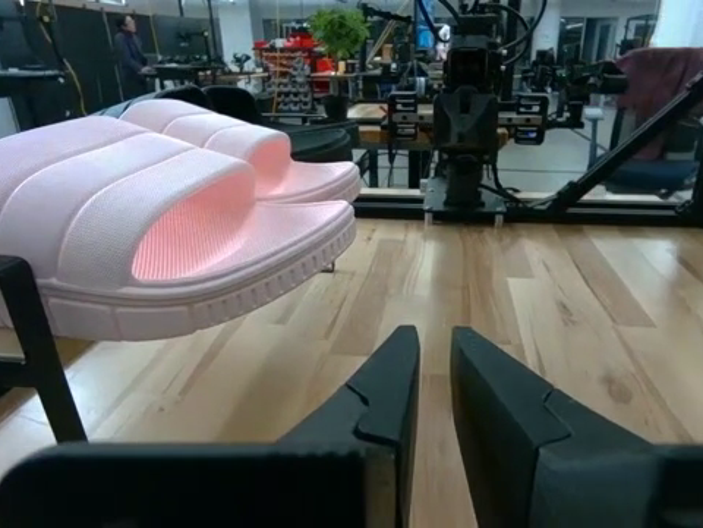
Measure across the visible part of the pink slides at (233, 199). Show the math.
Actual size: about 16.1 cm
Endpoints: (14, 256), (353, 169)
Apparent size = sqrt((353 - 14)^2 + (256 - 169)^2) = 350 px
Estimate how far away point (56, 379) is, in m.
0.164
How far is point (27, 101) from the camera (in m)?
3.747
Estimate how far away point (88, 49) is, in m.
4.239
